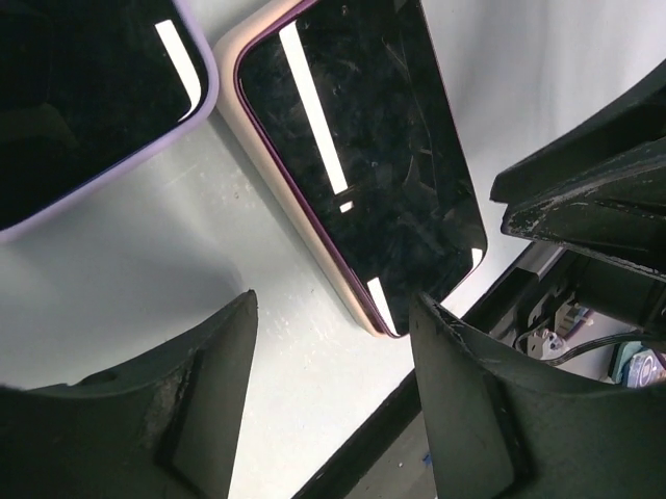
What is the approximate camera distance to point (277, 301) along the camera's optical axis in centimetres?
16.5

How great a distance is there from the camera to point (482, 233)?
21.3 cm

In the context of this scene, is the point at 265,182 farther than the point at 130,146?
Yes

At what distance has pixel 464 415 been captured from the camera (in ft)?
0.279

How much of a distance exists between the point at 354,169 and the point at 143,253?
0.076 metres

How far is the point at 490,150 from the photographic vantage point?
231mm

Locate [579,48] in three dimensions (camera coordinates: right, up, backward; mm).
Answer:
(156, 132, -260)

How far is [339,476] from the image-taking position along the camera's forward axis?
0.249 meters

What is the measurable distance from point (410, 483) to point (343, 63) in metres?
0.296

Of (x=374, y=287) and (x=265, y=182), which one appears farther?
(x=374, y=287)

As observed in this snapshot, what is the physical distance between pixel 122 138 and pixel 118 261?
39 mm

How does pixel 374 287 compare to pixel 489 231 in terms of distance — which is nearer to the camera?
pixel 374 287

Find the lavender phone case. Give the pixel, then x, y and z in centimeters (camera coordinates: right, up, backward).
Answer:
(83, 94), at (-5.7, 3.6, -9.1)

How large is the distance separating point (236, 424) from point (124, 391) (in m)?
0.064

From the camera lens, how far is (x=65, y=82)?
8.8 centimetres

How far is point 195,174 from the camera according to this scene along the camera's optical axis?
12.5 cm

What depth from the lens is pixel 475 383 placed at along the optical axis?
79 millimetres

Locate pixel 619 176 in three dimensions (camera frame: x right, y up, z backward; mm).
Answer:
(104, 28, -148)
